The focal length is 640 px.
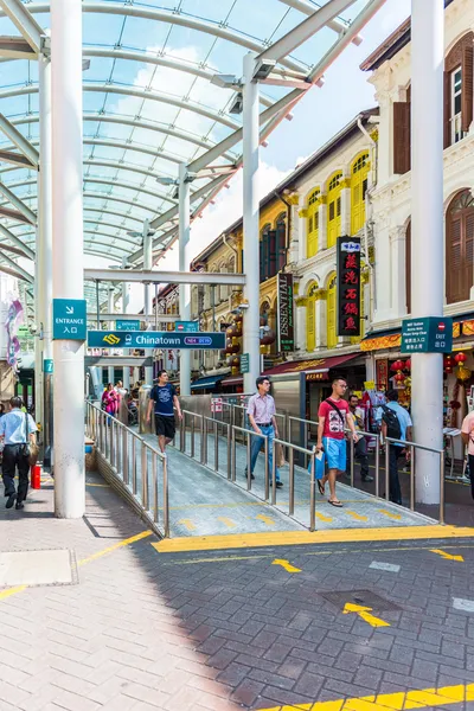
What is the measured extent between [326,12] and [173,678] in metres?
16.1

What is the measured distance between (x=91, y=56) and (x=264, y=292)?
42.2 ft

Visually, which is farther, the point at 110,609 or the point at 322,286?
the point at 322,286

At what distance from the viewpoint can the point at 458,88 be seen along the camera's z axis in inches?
626

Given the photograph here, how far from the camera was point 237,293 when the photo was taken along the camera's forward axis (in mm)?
33656

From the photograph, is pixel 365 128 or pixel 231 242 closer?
pixel 365 128

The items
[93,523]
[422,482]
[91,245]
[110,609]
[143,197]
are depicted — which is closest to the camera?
[110,609]

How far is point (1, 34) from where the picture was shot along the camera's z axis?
16.4 m

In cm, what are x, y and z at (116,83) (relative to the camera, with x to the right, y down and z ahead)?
(-394, -890, 2109)

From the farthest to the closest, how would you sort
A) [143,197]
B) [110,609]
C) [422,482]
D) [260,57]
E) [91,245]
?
[91,245], [143,197], [260,57], [422,482], [110,609]

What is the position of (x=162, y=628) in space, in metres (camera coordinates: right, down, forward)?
(-0.55, 2.01, 4.75)

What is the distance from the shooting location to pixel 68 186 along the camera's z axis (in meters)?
8.99

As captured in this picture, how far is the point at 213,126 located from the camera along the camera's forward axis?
22.8m

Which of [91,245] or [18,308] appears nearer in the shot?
[18,308]

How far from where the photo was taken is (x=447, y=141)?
16.3 m

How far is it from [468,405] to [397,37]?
10420mm

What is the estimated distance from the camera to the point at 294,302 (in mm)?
25594

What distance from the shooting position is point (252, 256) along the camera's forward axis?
17.0m

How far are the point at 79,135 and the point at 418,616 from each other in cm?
750

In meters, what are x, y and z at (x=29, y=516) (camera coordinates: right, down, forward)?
(-2.88, 2.22, 8.92)

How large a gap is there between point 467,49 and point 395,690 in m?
15.5

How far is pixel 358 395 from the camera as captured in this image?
18.1m

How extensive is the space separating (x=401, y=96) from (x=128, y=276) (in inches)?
368
